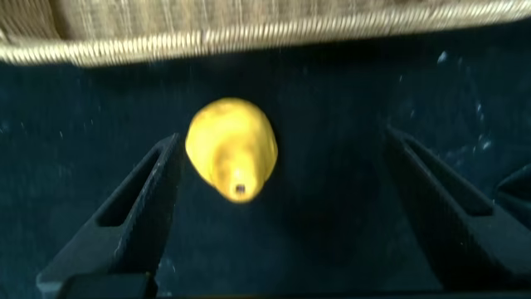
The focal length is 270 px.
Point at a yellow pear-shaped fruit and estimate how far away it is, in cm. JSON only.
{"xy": [231, 144], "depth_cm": 17.6}
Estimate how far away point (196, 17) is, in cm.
20.7
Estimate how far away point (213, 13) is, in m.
0.207
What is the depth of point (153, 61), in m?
0.221
